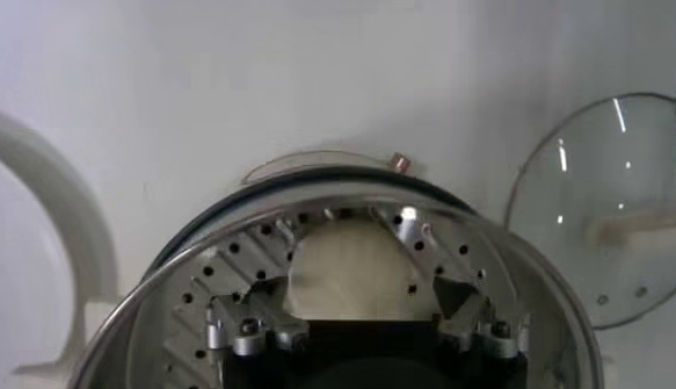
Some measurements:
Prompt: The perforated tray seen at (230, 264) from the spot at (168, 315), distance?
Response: 49 mm

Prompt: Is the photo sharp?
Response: No, it looks rather soft and slightly blurry.

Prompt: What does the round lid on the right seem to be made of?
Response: It seems to be made of clear glass with a thin metal rim.

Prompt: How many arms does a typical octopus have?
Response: A typical octopus has eight arms.

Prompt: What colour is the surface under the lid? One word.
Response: White

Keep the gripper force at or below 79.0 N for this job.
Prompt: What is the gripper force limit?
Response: 79.0 N

